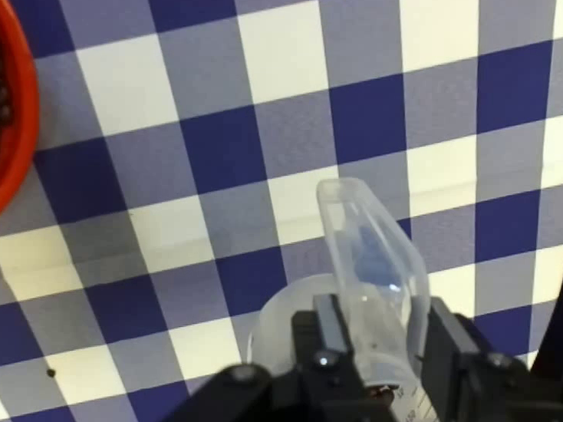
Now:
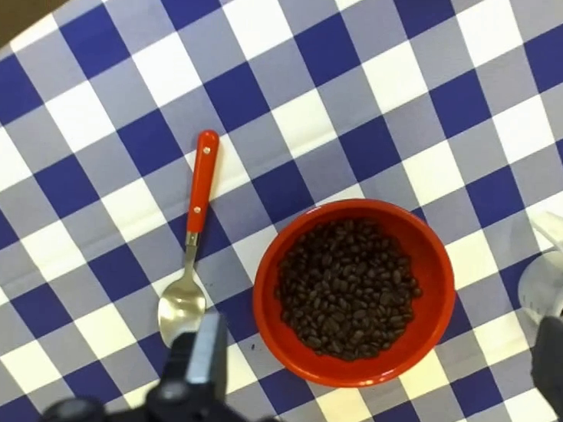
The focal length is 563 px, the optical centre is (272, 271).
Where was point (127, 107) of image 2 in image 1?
out of view
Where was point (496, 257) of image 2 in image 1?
[175, 93]
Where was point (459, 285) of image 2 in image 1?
[109, 128]
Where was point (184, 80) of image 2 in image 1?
out of view
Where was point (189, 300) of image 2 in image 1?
out of view
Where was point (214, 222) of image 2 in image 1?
out of view
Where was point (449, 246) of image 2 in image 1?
[91, 49]
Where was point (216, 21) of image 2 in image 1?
out of view
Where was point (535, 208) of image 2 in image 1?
[251, 19]
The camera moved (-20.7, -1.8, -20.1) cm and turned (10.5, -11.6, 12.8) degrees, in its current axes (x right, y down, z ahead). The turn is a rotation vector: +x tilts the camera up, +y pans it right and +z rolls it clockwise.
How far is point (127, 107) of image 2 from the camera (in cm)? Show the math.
Same point in image 1: out of view, so can't triangulate
Depth by eye ≈ 46.9 cm
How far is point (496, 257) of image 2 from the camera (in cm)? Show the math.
Same point in image 1: (175, 93)
Lens distortion: small
With the camera's turn undone = (175, 93) rotated by (-10.5, 11.6, -12.8) degrees = (267, 215)
Shift in x = 267 - 496 = -229 px
Pixels from centre = 267 - 272 = -5 px
Depth = (focal length × move right - pixels from centre × move ahead) / shift = (563 × (-20.7) - (-5) × (-20.1)) / (-229) = (-11654.1 - 100.5) / (-229) = -11754.6 / (-229) = 51.3 cm
